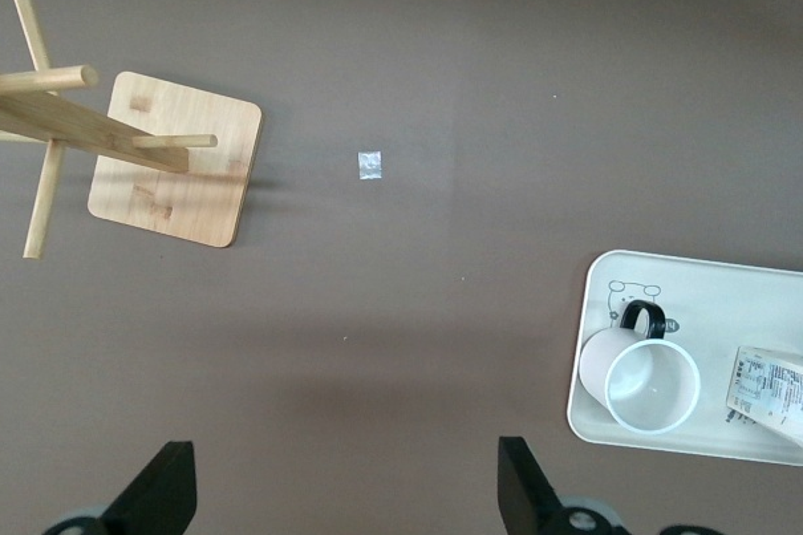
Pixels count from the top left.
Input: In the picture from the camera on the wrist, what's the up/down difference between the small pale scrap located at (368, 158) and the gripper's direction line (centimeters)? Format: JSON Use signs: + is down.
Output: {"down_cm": -13.4}
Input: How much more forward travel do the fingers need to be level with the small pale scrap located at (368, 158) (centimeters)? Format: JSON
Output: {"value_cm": 41.2}
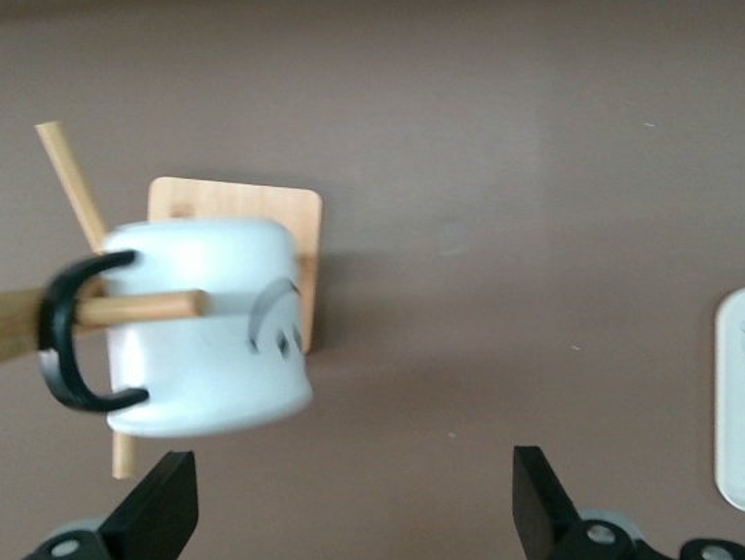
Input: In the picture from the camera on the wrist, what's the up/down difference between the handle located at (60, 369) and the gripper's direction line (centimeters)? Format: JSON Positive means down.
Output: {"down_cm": -1.9}
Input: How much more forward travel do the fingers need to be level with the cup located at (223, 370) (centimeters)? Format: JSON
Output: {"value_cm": 6.4}
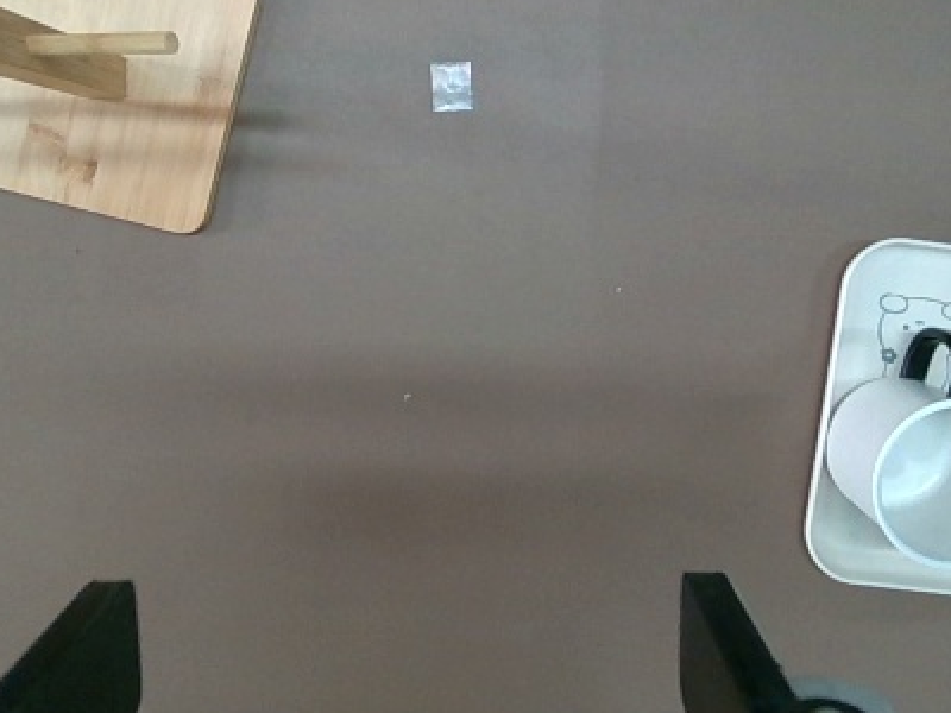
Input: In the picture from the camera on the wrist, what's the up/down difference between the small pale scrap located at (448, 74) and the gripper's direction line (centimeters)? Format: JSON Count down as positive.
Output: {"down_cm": -13.4}
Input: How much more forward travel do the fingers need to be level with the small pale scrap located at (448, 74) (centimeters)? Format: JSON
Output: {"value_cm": 41.2}
